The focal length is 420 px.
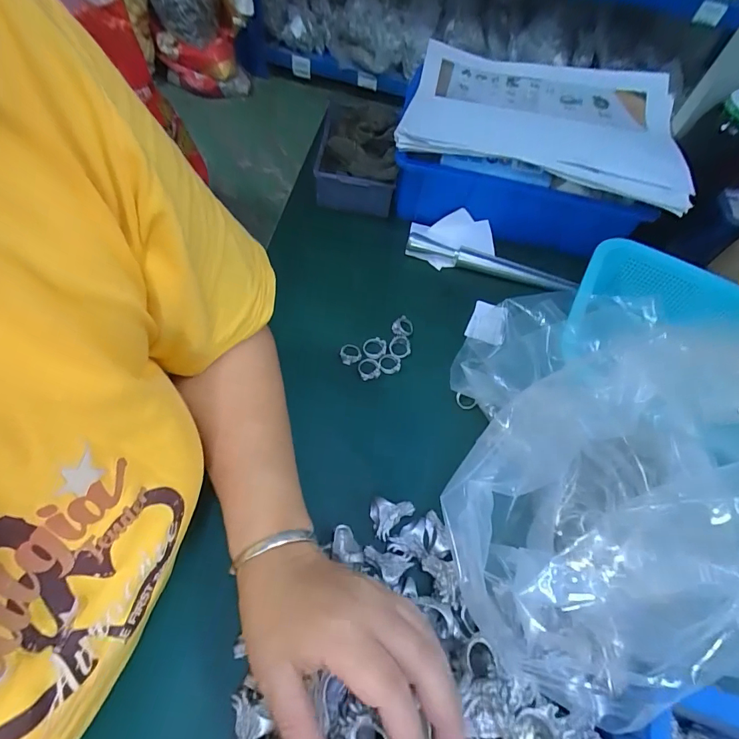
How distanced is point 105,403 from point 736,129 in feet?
1.901

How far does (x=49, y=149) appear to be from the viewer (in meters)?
0.146

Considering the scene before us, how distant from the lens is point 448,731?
202 mm

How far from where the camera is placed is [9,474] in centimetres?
16.1

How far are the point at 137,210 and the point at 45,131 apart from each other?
0.131ft

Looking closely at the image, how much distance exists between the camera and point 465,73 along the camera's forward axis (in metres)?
0.534

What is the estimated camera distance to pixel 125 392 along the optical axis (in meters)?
0.193

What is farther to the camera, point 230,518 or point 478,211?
point 478,211

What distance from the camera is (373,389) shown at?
43.0 cm

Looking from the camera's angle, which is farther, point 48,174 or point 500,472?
point 500,472

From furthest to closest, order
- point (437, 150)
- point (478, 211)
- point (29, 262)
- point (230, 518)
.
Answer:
point (478, 211) > point (437, 150) > point (230, 518) > point (29, 262)

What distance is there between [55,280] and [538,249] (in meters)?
0.523

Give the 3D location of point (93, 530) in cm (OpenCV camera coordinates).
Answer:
(-13.3, 7.7, 20.4)

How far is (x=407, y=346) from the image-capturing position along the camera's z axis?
1.444 feet

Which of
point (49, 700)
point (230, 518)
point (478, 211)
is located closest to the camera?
point (49, 700)

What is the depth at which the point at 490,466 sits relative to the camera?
1.010 ft

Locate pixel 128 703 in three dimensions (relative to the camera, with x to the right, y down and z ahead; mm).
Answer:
(-165, 229, 290)

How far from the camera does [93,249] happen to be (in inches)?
6.64

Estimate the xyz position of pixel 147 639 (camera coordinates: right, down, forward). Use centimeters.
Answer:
(-16.1, 19.6, 30.7)

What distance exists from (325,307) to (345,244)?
0.278 ft

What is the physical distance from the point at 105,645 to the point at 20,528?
0.089 meters

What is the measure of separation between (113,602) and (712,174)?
642mm

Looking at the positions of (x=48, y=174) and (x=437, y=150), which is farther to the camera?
(x=437, y=150)
